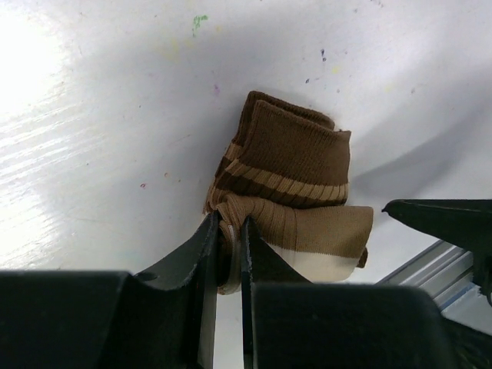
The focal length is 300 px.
TCP to the brown sock at [313, 115] along tool axis (meters): 0.045
left/right shift for the brown sock at [313, 115] (meters; count right as positive): +0.040
